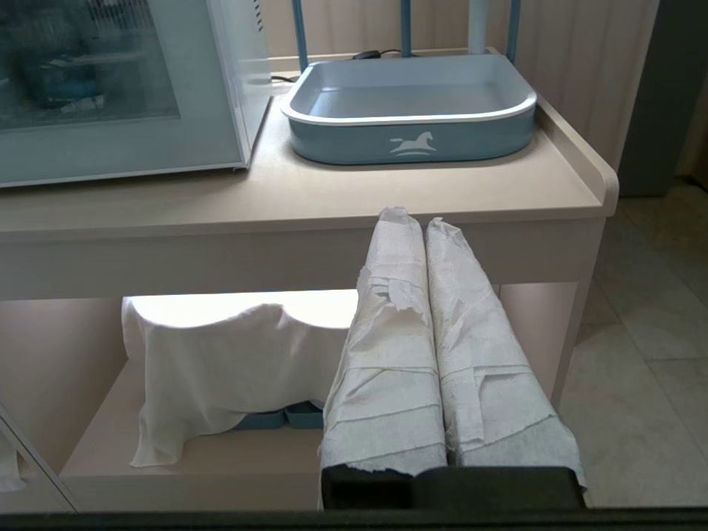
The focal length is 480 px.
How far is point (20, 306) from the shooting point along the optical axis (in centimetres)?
77.0

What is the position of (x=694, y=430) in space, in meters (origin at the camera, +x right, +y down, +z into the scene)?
(0.921, 0.447, 1.244)

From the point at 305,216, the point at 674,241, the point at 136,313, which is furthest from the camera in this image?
the point at 674,241

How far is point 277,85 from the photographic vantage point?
0.91 m

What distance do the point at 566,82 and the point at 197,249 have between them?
931 millimetres

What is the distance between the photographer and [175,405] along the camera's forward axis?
829 millimetres

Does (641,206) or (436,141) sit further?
(641,206)

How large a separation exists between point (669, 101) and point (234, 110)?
2096mm

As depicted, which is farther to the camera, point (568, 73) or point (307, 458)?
point (568, 73)

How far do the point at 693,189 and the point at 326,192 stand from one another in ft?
7.42

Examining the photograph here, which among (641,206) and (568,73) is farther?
(641,206)

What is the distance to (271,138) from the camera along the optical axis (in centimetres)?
69.7

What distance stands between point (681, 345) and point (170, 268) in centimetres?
156.2

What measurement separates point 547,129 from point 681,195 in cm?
190.1

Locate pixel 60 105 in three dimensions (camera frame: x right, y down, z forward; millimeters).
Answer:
(-327, -179, 555)

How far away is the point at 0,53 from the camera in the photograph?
0.53 meters

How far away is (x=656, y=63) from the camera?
185.7 centimetres

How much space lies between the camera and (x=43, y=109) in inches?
21.94

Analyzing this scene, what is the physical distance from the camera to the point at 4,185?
23.57 inches

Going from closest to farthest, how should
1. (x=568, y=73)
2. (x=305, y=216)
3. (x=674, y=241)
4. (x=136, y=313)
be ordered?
(x=305, y=216) → (x=136, y=313) → (x=568, y=73) → (x=674, y=241)

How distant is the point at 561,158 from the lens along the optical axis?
58.3cm

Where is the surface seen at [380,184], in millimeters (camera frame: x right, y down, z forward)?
(32, -96, 566)

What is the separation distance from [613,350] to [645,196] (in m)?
1.07
